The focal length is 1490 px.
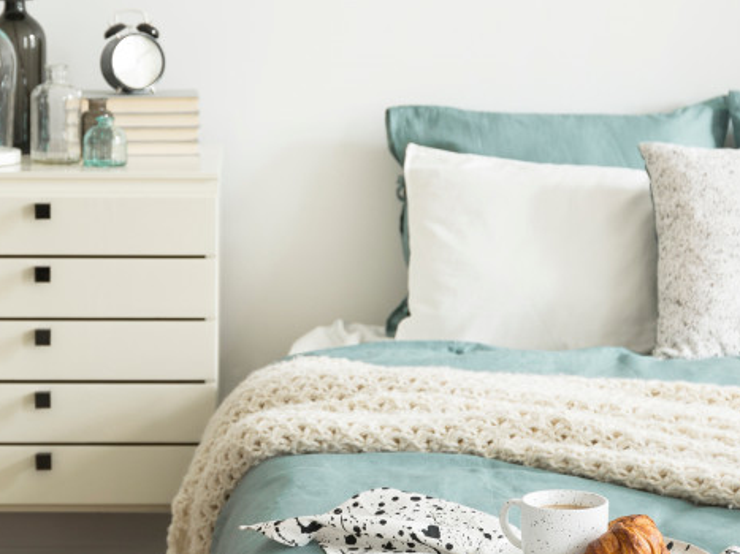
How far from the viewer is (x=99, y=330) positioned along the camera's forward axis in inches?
102

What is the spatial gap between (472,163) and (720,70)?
624 millimetres

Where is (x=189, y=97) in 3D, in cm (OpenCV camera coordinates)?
(-34, -34, 278)

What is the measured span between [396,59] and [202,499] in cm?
123

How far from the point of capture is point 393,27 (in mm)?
3055

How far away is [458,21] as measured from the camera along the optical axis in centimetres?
307

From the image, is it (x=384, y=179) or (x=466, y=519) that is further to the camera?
(x=384, y=179)

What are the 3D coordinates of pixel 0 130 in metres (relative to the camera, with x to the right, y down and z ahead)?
(-0.70, -0.28, 2.77)

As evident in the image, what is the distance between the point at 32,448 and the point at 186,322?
0.36 m

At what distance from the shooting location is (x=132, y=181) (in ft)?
8.40

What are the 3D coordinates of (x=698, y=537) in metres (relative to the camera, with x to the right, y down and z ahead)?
(0.37, 0.30, 1.76)

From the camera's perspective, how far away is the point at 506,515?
172 centimetres

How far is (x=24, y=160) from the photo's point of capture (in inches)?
108

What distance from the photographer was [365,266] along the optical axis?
3130 millimetres

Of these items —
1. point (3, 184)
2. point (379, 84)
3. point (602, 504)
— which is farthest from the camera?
point (379, 84)

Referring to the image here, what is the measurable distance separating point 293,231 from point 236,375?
33 centimetres

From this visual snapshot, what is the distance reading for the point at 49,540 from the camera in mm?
3117

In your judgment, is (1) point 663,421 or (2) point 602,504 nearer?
(2) point 602,504

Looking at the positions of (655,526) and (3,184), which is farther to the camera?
(3,184)

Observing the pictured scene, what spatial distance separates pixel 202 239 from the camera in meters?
2.58

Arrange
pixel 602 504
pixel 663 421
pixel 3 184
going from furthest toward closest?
pixel 3 184 → pixel 663 421 → pixel 602 504

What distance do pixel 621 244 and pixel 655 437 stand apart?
84 centimetres

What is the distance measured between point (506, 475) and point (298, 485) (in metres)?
0.27
